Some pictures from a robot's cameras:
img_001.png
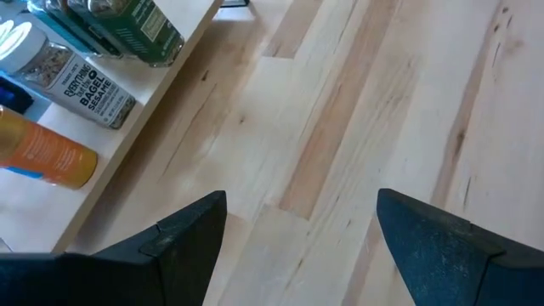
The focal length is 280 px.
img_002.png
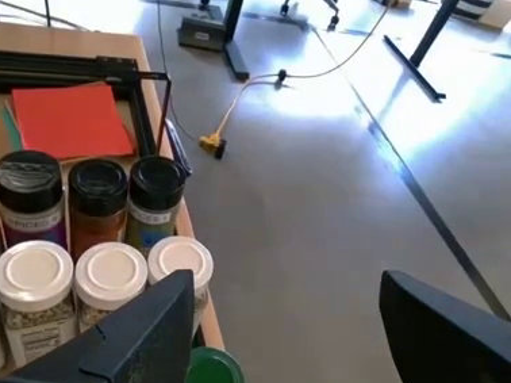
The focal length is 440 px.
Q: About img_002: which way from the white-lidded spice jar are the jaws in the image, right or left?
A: right
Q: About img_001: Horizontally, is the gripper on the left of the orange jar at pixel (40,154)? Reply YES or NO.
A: NO
